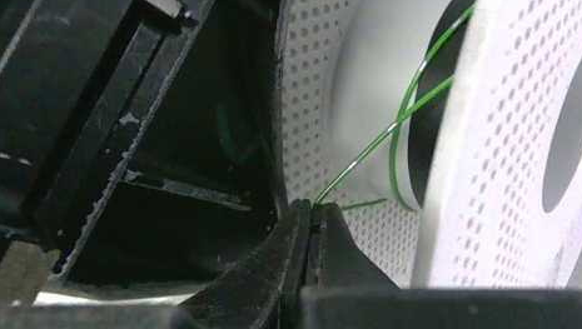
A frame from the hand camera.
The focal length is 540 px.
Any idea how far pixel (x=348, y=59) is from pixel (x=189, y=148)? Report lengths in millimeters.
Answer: 56 millimeters
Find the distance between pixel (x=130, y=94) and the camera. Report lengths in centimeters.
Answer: 8.6 centimeters
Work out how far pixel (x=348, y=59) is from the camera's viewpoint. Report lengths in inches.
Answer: 5.9 inches
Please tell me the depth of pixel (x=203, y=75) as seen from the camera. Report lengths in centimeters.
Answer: 11.2 centimeters
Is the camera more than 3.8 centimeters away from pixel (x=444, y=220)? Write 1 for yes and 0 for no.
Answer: 1
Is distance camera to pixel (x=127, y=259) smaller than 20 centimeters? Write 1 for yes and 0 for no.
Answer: 1
